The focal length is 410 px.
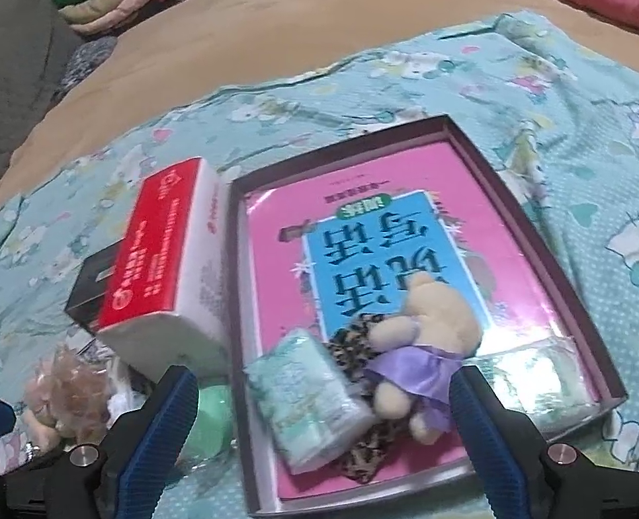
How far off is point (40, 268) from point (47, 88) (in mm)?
1098

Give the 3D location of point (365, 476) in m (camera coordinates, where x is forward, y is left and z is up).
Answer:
(0.209, -0.026, -0.124)

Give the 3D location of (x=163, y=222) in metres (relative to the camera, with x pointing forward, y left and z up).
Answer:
(0.304, 0.123, 0.029)

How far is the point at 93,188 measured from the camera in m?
0.575

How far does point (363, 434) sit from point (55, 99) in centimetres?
150.8

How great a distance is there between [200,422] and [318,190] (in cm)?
23.6

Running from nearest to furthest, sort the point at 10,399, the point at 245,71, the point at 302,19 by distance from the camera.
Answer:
the point at 10,399
the point at 245,71
the point at 302,19

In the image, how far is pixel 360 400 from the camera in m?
0.212

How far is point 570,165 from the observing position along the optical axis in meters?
0.320

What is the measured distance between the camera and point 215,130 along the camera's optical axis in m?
0.557

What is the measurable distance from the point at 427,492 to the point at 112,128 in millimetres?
793

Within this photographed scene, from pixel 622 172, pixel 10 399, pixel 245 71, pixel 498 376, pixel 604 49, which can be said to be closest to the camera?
pixel 498 376

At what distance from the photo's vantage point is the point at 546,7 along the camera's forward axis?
556 mm

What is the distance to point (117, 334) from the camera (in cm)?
25.2

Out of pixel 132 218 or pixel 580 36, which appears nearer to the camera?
pixel 132 218

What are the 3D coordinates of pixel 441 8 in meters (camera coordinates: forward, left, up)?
(0.637, -0.226, 0.473)

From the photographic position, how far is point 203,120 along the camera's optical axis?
58.6cm

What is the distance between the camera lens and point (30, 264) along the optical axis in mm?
507

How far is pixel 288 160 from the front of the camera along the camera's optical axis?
390 millimetres

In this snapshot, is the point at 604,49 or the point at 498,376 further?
the point at 604,49

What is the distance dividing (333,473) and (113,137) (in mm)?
693

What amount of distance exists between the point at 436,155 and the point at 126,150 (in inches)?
19.73
